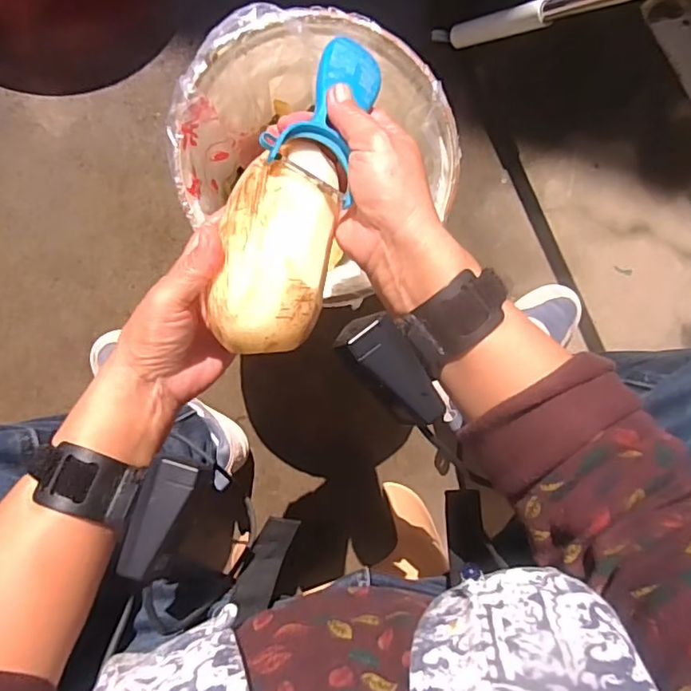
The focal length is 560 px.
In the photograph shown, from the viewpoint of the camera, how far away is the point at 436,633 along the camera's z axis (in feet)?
0.901

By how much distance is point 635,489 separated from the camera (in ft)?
0.944

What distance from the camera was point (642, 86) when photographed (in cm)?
75.4

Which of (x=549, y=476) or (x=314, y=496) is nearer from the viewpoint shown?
(x=549, y=476)

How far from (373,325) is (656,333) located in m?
0.679

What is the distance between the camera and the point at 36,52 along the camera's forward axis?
692mm

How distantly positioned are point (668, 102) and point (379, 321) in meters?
0.694

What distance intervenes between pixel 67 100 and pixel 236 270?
543 millimetres

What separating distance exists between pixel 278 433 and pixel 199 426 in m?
0.170

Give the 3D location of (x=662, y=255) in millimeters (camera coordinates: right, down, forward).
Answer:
(457, -129, 808)

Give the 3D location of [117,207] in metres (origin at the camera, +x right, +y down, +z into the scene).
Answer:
(-0.297, -0.179, 0.731)

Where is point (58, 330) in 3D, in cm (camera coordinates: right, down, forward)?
(-37.6, -1.9, 73.6)

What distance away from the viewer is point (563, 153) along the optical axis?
2.532 ft

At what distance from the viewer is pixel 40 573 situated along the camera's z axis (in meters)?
0.300

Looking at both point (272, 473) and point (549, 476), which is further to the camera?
point (272, 473)

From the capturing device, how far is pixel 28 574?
29.7 centimetres

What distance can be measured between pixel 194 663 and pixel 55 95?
70.3 cm

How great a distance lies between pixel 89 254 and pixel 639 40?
77.3 centimetres

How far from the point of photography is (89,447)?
0.323 m

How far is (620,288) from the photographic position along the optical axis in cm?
80.8

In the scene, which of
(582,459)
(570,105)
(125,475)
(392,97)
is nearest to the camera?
(582,459)

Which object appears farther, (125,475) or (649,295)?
(649,295)

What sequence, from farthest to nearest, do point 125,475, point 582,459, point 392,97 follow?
point 392,97 > point 125,475 > point 582,459
